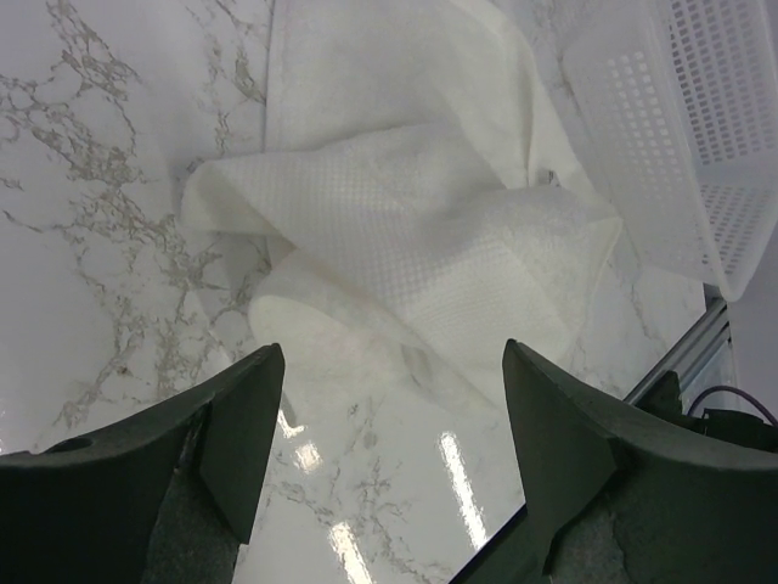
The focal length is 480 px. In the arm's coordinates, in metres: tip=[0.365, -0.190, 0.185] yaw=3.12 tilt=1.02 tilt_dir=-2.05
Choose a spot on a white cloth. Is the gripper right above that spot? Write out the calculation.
White cloth: pixel (415, 140)
Going straight down, the gripper lands at: (228, 323)
Error right in the image ~ 0.104 m
Error up in the image ~ 0.115 m
Image right, in the arm's axes = (cos(yaw), sin(yaw)) = (cos(3.12), sin(3.12)) = (-1.000, 0.022)
Image up, in the arm's axes = (-sin(yaw), cos(yaw)) = (-0.022, -1.000)
Move = error right * image right + error up * image up = 0.104 * (-1.000, 0.022) + 0.115 * (-0.022, -1.000) = (-0.107, -0.113) m
Goal = tip + move = (0.365, -0.190) + (-0.107, -0.113) = (0.258, -0.303) m
Distance to move = sqrt((-0.107)**2 + (-0.113)**2) = 0.156 m
Lined up (within 0.02 m)? 0.156 >= 0.02, so no
